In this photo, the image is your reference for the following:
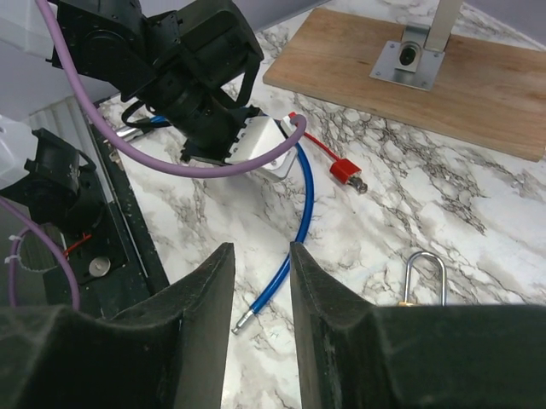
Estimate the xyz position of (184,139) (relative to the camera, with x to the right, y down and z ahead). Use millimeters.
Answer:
(-150, -111, 553)

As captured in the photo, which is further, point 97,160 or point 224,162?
point 97,160

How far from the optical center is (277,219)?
0.46m

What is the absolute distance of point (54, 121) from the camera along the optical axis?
24.13 inches

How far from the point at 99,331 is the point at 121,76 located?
0.952 ft

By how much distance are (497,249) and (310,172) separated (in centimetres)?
25.8

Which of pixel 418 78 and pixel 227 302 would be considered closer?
pixel 227 302

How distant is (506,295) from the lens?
1.253 ft

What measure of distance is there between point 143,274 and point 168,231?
0.07m

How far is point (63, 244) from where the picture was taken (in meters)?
0.47

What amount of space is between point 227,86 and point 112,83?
345mm

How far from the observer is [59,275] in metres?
0.46

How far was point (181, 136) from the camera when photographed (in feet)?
1.83

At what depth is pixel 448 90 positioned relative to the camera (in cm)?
52.5

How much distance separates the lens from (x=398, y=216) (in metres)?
0.44

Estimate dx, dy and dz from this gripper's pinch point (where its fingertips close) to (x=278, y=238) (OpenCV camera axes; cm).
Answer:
(1.0, 2.3, 30.0)

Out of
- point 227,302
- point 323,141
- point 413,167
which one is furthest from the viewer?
point 323,141

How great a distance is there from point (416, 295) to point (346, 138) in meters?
0.25

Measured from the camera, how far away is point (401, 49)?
519mm

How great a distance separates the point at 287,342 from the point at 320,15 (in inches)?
23.81

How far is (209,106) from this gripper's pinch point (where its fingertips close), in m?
0.23

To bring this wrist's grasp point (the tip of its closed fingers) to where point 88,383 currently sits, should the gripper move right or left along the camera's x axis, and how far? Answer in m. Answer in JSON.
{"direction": "left", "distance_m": 0.017}

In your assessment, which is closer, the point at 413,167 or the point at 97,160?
the point at 413,167

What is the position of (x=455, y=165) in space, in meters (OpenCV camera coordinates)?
(0.256, -0.058, 0.473)

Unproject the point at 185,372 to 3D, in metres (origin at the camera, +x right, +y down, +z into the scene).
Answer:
(-0.019, 0.034, 0.069)

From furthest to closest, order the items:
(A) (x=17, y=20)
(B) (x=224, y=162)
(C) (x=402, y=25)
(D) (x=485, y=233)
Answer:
1. (C) (x=402, y=25)
2. (D) (x=485, y=233)
3. (B) (x=224, y=162)
4. (A) (x=17, y=20)

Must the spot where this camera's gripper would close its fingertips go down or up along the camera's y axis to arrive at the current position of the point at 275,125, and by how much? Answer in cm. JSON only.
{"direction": "up", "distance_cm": 10.2}
